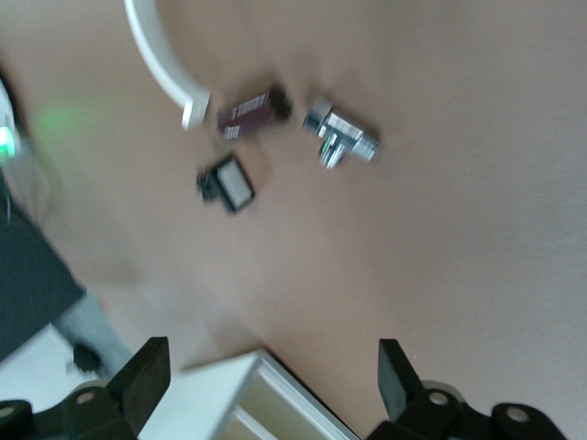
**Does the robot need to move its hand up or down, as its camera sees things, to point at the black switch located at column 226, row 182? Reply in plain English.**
In my own camera frame, to point at the black switch located at column 226, row 182 I have to go up.

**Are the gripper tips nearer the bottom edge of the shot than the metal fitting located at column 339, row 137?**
Yes.

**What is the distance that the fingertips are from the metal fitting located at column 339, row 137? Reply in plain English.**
Straight-line range from the fingertips to the metal fitting located at column 339, row 137: 16.5cm.

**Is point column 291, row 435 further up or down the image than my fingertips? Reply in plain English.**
In the image, point column 291, row 435 appears further down.

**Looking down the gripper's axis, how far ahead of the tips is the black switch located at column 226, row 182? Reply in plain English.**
Looking down the gripper's axis, the fingertips are behind the black switch located at column 226, row 182 by 17.9cm.

